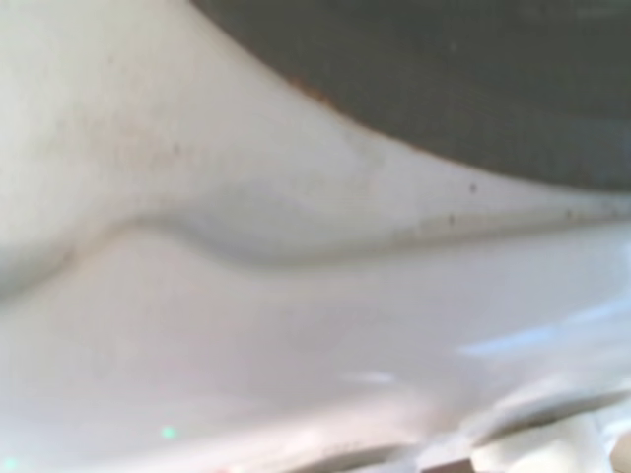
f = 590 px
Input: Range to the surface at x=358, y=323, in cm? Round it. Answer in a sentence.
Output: It's 10 centimeters away.
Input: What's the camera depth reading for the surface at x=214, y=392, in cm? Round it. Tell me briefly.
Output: Estimated at 9 centimeters.
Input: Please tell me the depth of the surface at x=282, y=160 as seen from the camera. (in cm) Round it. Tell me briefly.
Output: 11 centimeters or so.
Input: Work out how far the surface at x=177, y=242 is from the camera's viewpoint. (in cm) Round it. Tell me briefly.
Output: Maybe 9 centimeters.
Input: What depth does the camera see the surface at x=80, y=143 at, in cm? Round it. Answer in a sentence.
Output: The camera is 10 centimeters from the surface at x=80, y=143.
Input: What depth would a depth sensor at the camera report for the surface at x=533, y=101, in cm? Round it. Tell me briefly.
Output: Looks like 12 centimeters.
